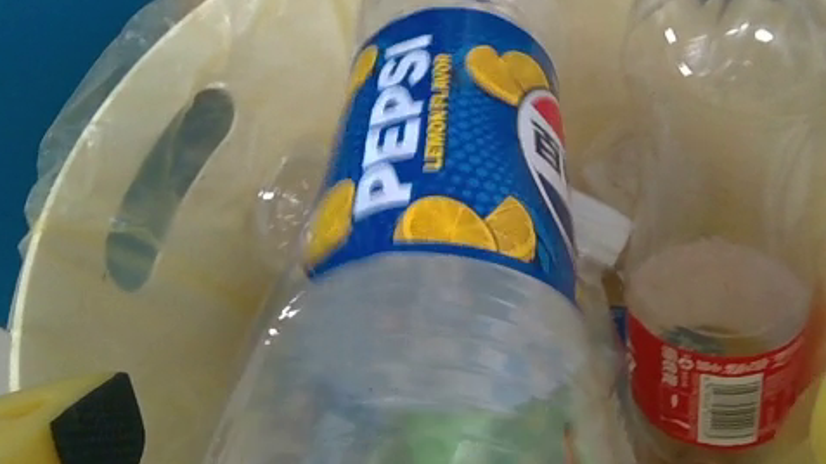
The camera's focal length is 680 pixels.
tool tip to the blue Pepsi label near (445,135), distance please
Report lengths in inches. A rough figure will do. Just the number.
3
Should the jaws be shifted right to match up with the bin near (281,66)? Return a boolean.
False
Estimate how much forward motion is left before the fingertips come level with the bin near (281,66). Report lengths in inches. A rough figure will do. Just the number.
9
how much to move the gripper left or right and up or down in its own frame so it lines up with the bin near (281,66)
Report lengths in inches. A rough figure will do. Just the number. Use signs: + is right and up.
-3, -1
